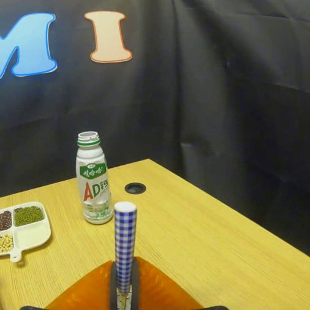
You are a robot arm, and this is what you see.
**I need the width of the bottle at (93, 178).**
5.3 centimeters.

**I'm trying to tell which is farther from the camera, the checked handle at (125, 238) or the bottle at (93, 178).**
The bottle.

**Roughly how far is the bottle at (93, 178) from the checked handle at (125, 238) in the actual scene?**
24.6 centimeters.

